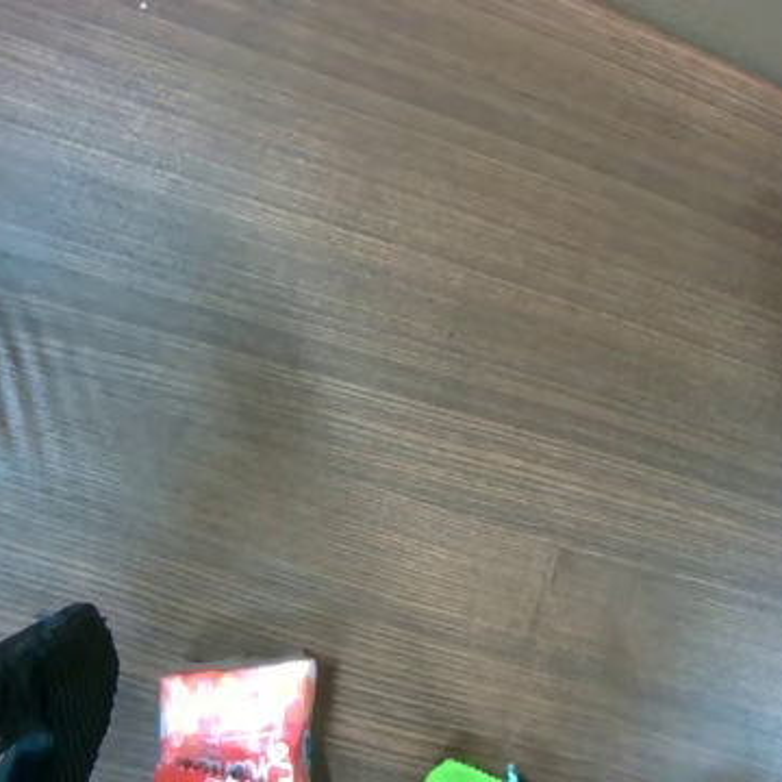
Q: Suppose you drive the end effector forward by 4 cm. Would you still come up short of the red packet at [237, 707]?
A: Yep.
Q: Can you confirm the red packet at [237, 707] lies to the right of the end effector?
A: Nope.
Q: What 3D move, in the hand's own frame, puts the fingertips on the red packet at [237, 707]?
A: 7.7 cm left; 12.8 cm down; 9.5 cm forward.
